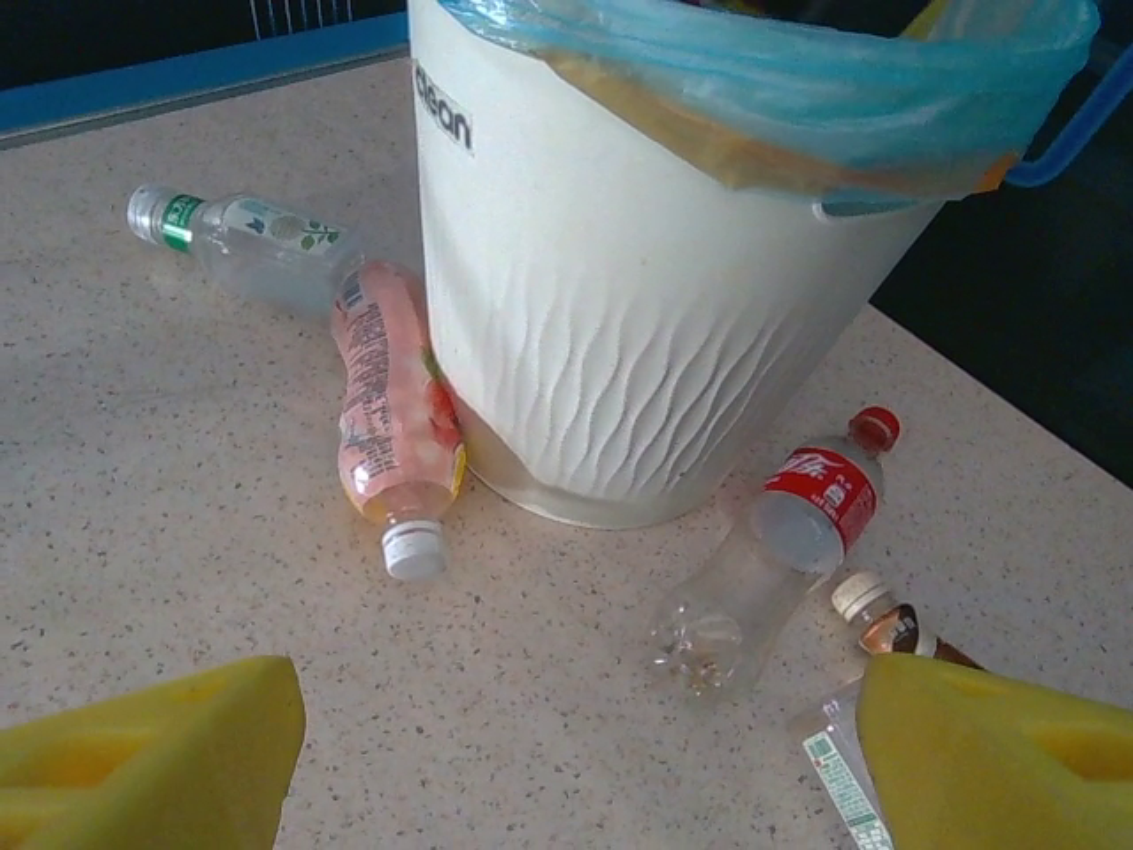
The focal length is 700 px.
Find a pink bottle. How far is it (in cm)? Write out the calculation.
Pixel: (402, 447)
Opposite edges: (340, 423), (453, 417)
Size in pixels = sqrt((453 - 340)**2 + (423 - 417)**2) = 113 px
Physical size ~ 6.2 cm
Depth = focal length * physical size / size in pixels = 700 * 6.2 / 113 = 38.4 cm
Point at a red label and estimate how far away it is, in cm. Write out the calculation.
Pixel: (820, 477)
Opposite edges: (787, 461), (868, 518)
Size in pixels = sqrt((868 - 787)**2 + (518 - 461)**2) = 99 px
Physical size ~ 5.6 cm
Depth = focal length * physical size / size in pixels = 700 * 5.6 / 99 = 39.6 cm
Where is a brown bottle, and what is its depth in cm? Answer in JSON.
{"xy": [891, 627], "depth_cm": 38.3}
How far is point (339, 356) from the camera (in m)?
0.47
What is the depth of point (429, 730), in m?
0.34
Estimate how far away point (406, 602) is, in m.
0.38
